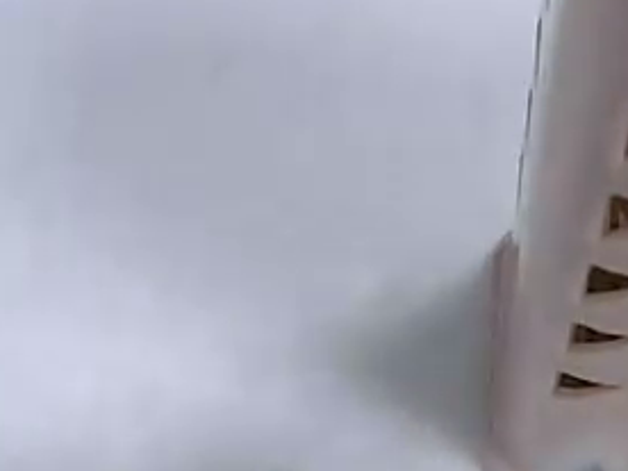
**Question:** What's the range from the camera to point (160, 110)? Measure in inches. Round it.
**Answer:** approximately 11 in

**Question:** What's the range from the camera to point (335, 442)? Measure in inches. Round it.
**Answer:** approximately 8 in

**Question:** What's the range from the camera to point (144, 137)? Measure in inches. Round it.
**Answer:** approximately 10 in

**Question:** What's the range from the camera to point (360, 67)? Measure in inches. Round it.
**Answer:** approximately 11 in

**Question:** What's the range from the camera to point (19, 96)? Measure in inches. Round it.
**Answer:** approximately 11 in

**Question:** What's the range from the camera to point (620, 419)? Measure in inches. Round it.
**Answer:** approximately 6 in

